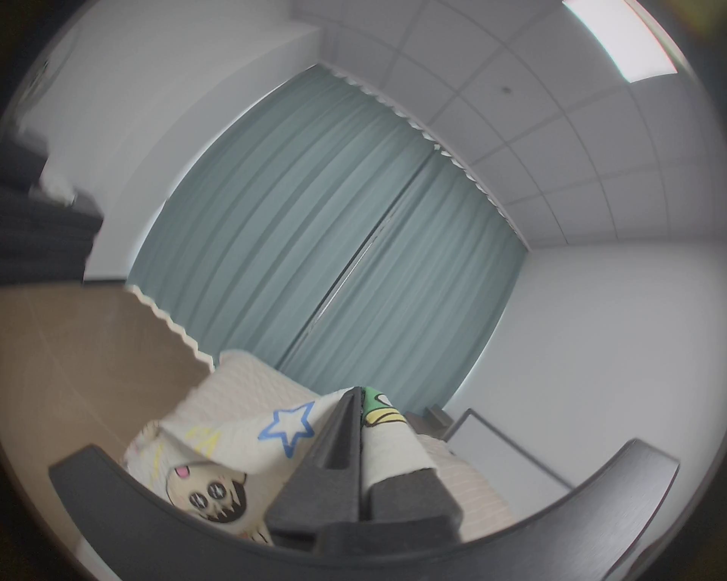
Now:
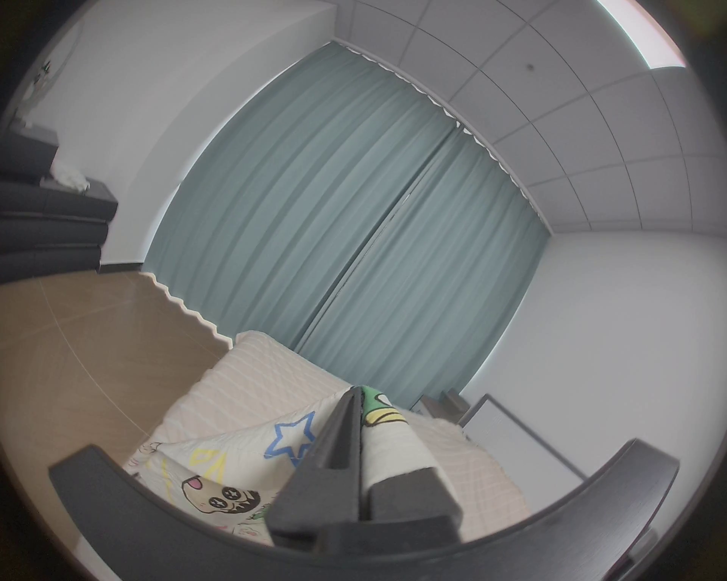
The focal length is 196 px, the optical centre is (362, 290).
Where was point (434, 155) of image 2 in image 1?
[415, 177]
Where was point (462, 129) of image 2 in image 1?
[441, 152]
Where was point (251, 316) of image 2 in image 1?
[234, 335]
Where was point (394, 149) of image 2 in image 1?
[377, 171]
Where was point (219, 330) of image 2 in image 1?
[202, 349]
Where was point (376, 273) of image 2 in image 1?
[358, 292]
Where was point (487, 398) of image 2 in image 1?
[470, 413]
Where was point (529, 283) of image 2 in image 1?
[508, 298]
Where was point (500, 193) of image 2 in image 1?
[478, 212]
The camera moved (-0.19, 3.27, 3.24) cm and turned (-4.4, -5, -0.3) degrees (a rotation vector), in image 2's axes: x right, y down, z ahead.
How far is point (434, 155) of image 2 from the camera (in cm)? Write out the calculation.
Same point in image 1: (415, 177)
Lens distortion: too large to triangulate
Depth: about 144.2 cm
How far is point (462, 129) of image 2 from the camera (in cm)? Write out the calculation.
Same point in image 1: (441, 152)
Lens distortion: too large to triangulate
Depth: about 144.9 cm
